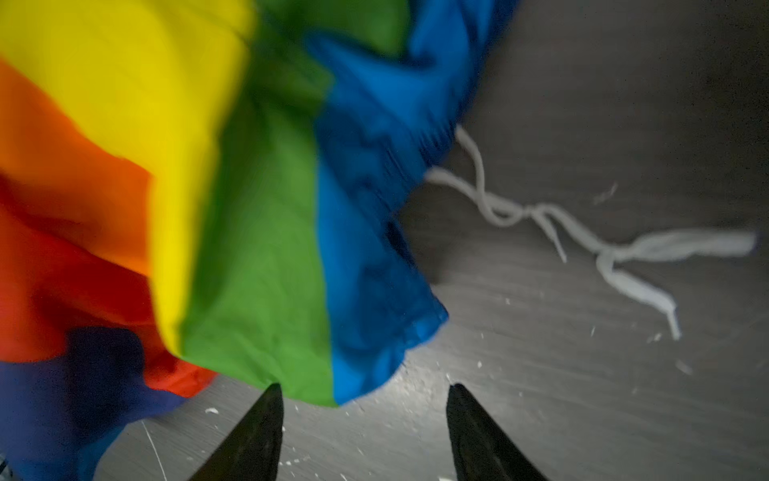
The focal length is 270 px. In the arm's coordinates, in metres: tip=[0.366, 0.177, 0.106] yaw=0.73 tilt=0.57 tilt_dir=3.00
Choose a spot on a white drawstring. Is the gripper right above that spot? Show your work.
White drawstring: at (583, 237)
Where the gripper would land: (407, 339)
Gap right in the image ~ 0.085 m
Gap up in the image ~ 0.050 m
Image right, in the arm's axes = (cos(yaw), sin(yaw)) = (cos(0.73), sin(0.73)) = (0.745, 0.667)
Image up, in the arm's axes = (-sin(yaw), cos(yaw)) = (-0.667, 0.745)
Move = gap right * image right + gap up * image up = 0.085 * (0.745, 0.667) + 0.050 * (-0.667, 0.745) = (0.030, 0.094) m
Goal = tip + move = (0.366, 0.177) + (0.030, 0.094) = (0.396, 0.271) m
Distance to move = sqrt(0.030**2 + 0.094**2) = 0.099 m
Lined up (within 0.02 m)? 0.099 >= 0.02, so no
